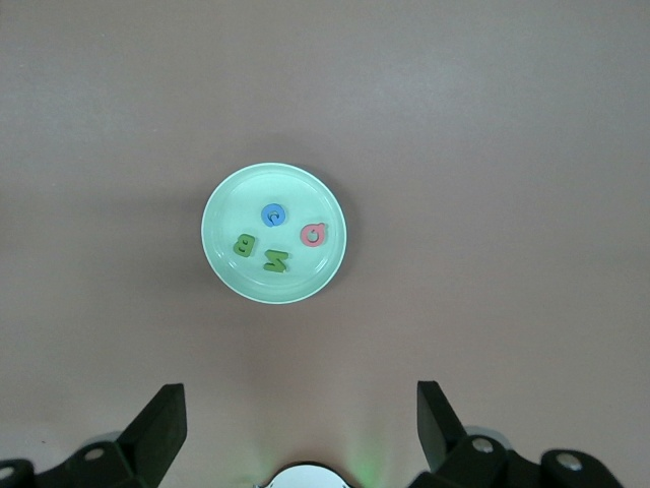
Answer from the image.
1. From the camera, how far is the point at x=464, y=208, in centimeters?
54.3 cm
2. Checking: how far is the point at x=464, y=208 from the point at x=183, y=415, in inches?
18.9 in
